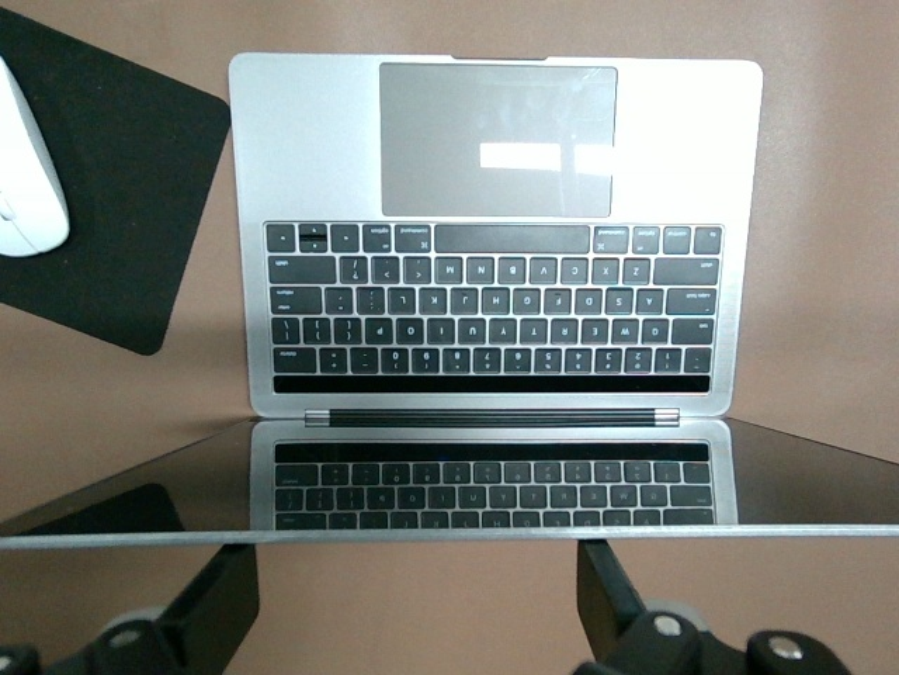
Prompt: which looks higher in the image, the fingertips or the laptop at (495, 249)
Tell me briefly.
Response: In the image, the laptop at (495, 249) appears higher than the fingertips.

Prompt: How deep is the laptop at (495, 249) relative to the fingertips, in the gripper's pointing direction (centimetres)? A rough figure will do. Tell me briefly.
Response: About 17 centimeters.

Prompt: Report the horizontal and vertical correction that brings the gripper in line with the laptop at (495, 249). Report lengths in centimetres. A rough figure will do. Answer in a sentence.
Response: It needs 3 centimeters to the right and 10 centimeters up.

